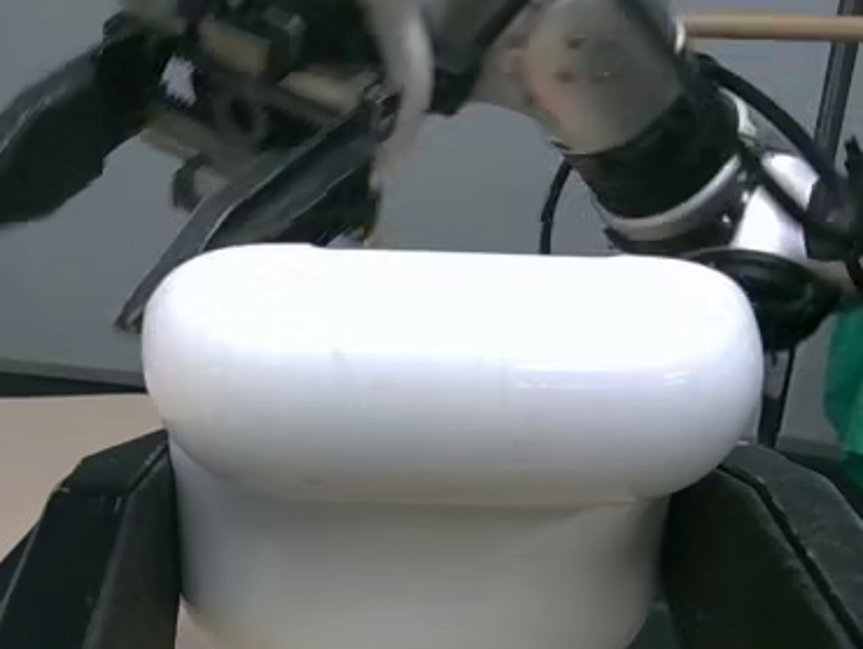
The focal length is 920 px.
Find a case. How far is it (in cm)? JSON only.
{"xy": [458, 454], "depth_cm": 7.5}
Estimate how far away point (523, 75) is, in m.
0.309
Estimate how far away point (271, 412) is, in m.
0.073
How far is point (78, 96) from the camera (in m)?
0.214
